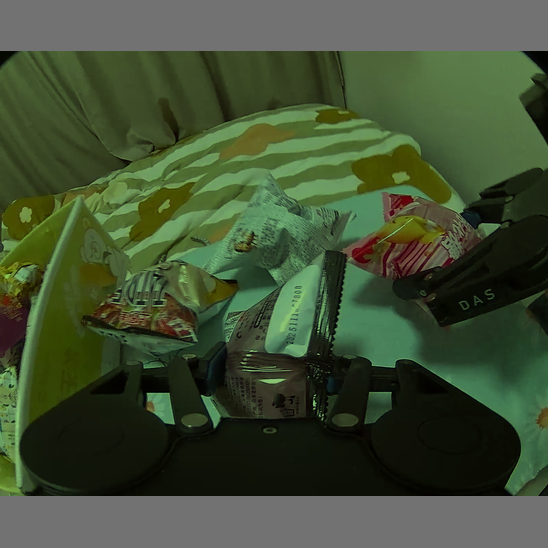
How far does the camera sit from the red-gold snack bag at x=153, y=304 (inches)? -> 6.7 in
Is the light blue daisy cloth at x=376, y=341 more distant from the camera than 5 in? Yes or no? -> yes
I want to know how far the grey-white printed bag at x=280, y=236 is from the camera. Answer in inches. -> 7.3 in
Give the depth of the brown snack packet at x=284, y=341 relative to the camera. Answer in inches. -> 4.3 in
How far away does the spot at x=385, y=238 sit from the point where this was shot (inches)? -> 6.3 in
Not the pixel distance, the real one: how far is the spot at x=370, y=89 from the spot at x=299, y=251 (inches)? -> 44.1 in
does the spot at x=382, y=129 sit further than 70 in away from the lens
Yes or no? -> no
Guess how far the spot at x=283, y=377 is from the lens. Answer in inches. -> 4.1 in
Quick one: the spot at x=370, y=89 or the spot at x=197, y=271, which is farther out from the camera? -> the spot at x=370, y=89
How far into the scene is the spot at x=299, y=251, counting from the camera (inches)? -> 7.5 in
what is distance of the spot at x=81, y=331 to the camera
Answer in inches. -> 6.8 in
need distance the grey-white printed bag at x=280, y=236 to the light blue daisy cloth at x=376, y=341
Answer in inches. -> 4.5 in
